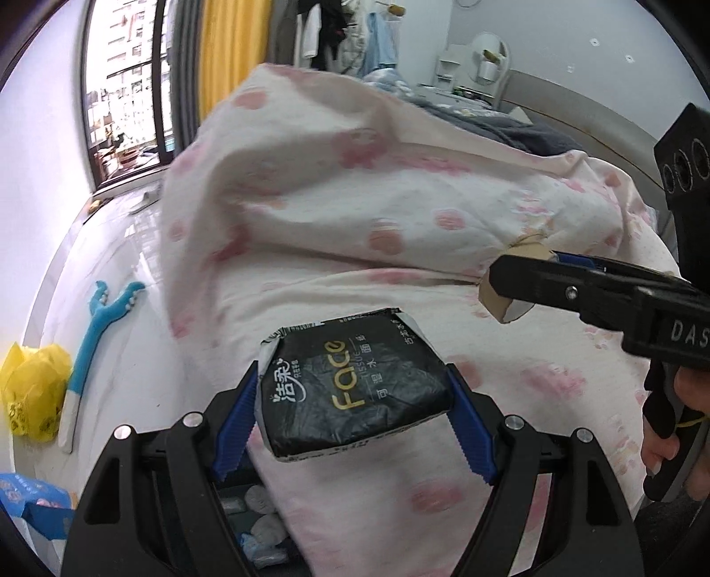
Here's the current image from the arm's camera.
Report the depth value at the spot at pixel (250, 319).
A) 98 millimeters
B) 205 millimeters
B) 205 millimeters
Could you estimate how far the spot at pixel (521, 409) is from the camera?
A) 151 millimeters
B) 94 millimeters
A) 151 millimeters
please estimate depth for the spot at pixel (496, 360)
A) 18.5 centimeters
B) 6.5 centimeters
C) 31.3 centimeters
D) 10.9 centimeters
A) 18.5 centimeters
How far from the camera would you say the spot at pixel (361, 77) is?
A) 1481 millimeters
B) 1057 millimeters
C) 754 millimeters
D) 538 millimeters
A) 1481 millimeters
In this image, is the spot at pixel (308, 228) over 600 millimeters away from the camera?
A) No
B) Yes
A) No
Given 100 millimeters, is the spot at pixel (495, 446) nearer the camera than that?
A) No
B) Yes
B) Yes
